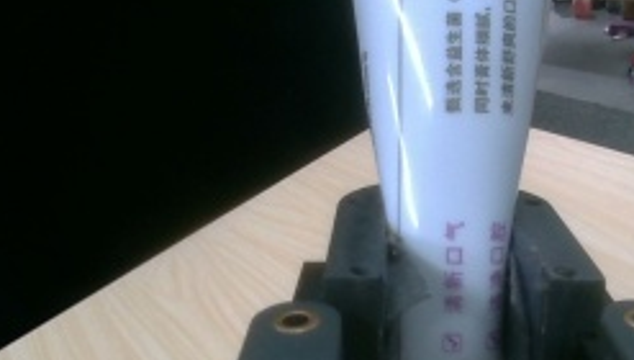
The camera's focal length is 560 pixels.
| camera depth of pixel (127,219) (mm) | 627 |
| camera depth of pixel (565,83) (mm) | 1915 |
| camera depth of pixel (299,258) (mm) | 479 |
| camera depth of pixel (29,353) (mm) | 484 |
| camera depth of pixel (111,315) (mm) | 495 |
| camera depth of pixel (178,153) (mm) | 632 |
